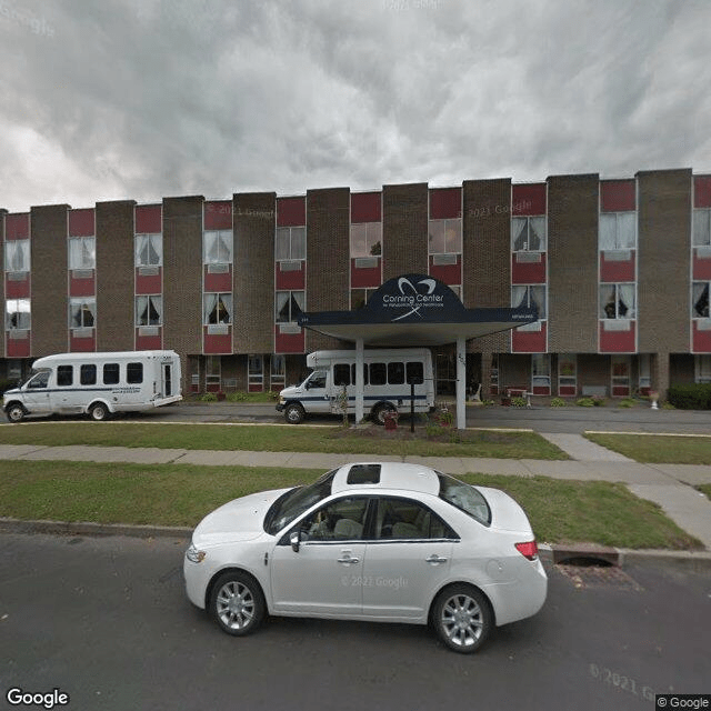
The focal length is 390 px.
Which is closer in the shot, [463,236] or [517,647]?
[517,647]

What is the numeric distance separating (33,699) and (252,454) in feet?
20.8

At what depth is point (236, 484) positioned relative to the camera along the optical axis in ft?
22.9

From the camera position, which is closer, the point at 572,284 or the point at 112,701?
the point at 112,701

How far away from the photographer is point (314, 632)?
3525 mm

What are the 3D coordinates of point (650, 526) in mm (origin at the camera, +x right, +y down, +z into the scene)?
(4022, 2325, 5359)

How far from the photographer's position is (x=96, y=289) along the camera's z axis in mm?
24109

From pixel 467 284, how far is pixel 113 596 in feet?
67.5

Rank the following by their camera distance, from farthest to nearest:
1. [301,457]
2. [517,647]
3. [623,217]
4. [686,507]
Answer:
[623,217] > [301,457] > [686,507] > [517,647]

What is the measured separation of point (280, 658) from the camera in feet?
10.5

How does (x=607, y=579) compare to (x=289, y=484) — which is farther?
(x=289, y=484)

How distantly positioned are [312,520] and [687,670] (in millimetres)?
3157

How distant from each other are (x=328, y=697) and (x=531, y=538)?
80.9 inches

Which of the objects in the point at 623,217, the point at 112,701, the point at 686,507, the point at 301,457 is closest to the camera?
the point at 112,701

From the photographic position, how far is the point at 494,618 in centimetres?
331

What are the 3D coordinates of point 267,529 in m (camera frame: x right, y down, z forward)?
(-0.84, 1.66, 3.76)

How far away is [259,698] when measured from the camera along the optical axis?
280 centimetres

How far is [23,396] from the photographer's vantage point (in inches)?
600

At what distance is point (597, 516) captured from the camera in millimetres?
5633

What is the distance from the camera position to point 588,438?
37.0ft

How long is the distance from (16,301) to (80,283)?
4.63 metres

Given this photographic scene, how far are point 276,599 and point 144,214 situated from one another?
85.2 feet

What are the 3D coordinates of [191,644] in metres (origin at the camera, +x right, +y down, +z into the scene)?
(-1.40, 2.48, 3.37)
